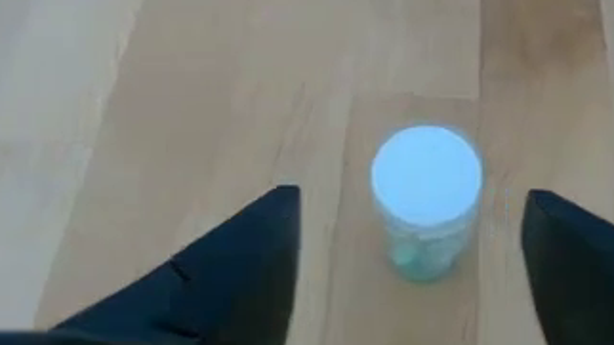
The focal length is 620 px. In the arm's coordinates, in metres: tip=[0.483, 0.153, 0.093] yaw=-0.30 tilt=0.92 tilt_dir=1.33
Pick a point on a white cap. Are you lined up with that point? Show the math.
White cap: at (426, 170)
Going straight down, the gripper lands at: (415, 338)
Offset right in the picture ≈ 0.004 m
Offset up in the picture ≈ 0.025 m
Picture right, in the arm's axes = (cos(yaw), sin(yaw)) = (cos(-0.30), sin(-0.30)) = (0.955, -0.296)
Picture up, in the arm's axes = (-sin(yaw), cos(yaw)) = (0.296, 0.955)
Move = offset right * picture right + offset up * picture up = 0.004 * (0.955, -0.296) + 0.025 * (0.296, 0.955) = (0.011, 0.023) m
Goal = tip + move = (0.483, 0.153) + (0.011, 0.023) = (0.494, 0.176) m
Length of the move = sqrt(0.011^2 + 0.023^2) = 0.025 m
Lined up (within 0.02 m)? 0.025 >= 0.02, so no
